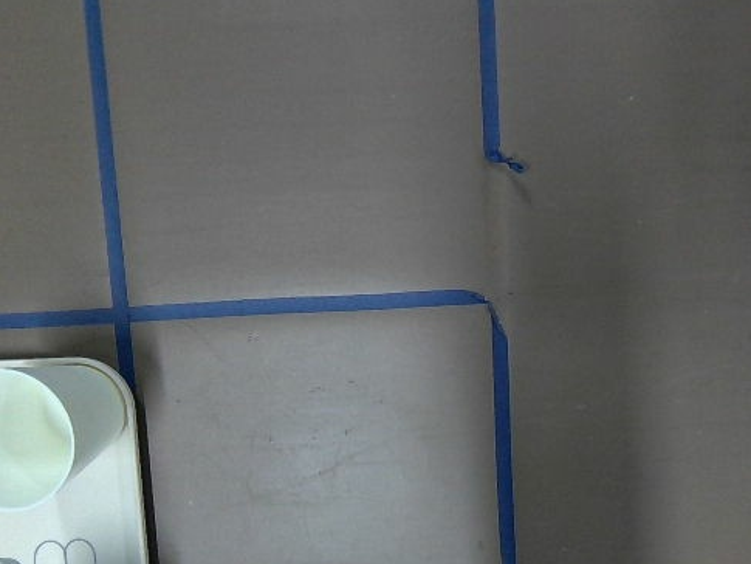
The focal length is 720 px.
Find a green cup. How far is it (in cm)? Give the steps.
Pixel: (6, 437)
Endpoints: (37, 367), (37, 505)
Size in the image = 505 - 367 = 138 px
True size: about 7.6 cm
Depth = focal length * true size / size in the image = 720 * 7.6 / 138 = 39.7 cm
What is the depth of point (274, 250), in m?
0.452
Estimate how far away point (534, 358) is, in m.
0.456
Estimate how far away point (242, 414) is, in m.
0.465
